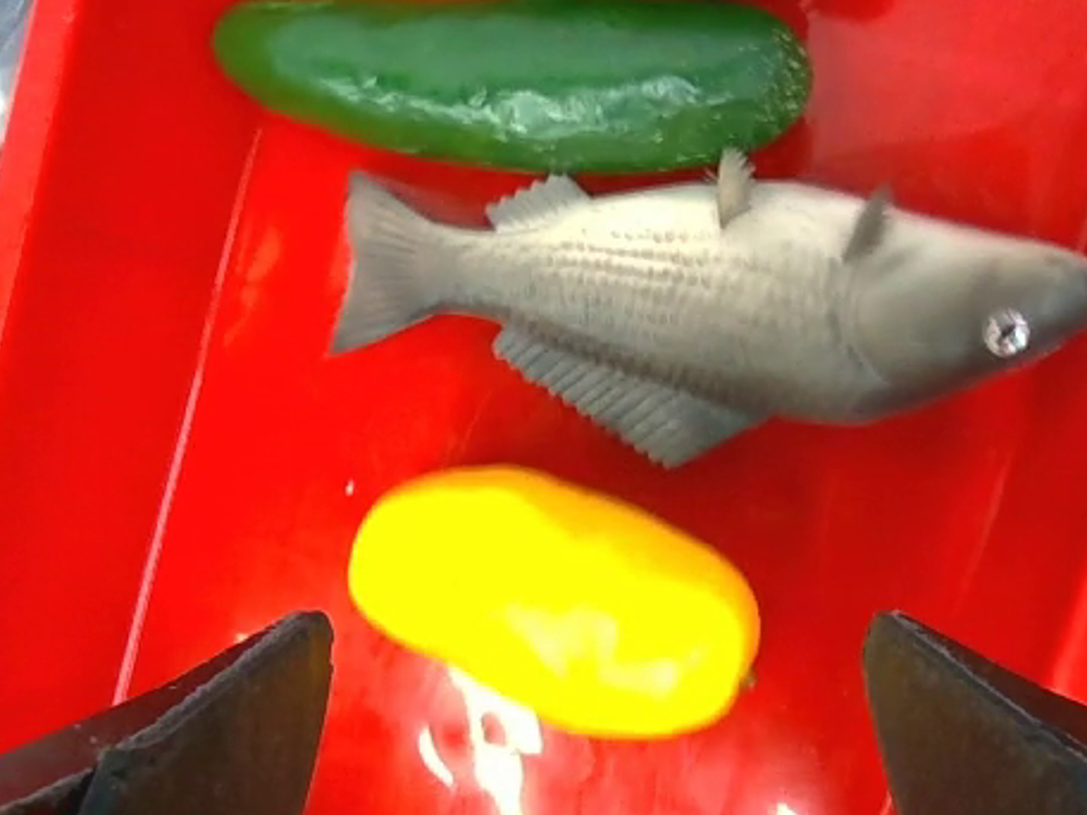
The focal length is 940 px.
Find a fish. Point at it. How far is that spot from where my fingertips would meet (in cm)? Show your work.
Where the fingertips would meet: at (594, 637), depth ≈ 14.9 cm
Fish: at (687, 313), depth ≈ 24.7 cm
Forward = object depth − fingertip depth = 24.7 − 14.9 = 9.8 cm
Right of the fingertips ≈ 2.4 cm
Down from the fingertips ≈ -7.3 cm
Straight-line distance = √(forward² + right² + down²) = √(9.8² + 2.4² + (-7.3)²) = 12.5 cm
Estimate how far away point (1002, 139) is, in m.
0.26
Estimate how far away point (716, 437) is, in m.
0.27
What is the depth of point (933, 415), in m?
0.27
